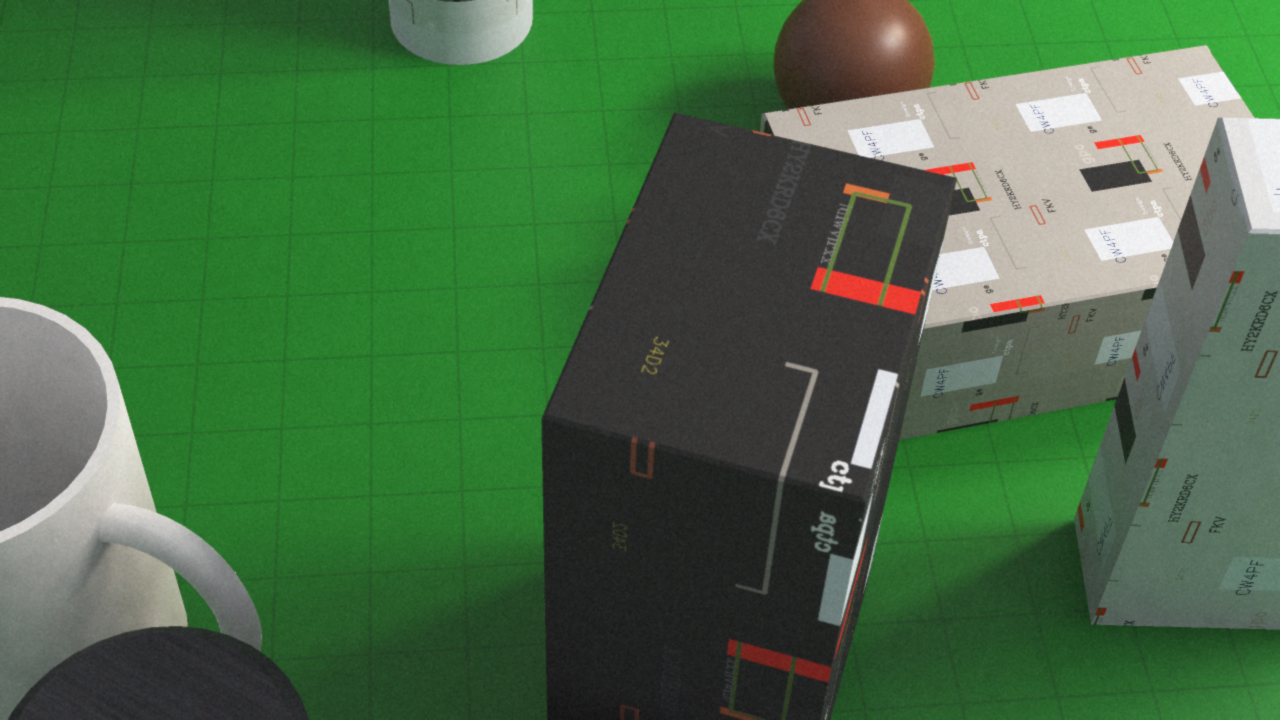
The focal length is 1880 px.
the depth at the ball at column 851, row 51 in meters?
=> 0.639 meters.
Where along the depth axis is the box at column 733, row 428, counting from the camera in meters?
=> 0.380 meters.
So how far away from us is the mug at column 93, row 523 in this picture in meters?
=> 0.456 meters.
